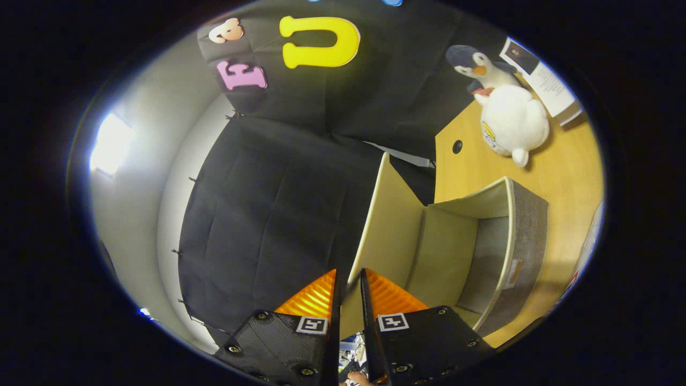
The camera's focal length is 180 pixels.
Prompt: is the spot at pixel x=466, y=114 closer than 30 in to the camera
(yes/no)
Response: yes

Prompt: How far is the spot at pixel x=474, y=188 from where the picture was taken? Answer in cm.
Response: about 40.3 cm

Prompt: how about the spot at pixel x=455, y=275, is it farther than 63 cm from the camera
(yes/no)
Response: no

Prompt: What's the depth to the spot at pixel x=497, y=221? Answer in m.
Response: about 0.262 m

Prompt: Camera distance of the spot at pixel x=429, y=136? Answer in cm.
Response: about 76.9 cm

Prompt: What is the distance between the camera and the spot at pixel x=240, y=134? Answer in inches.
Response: about 43.0 in

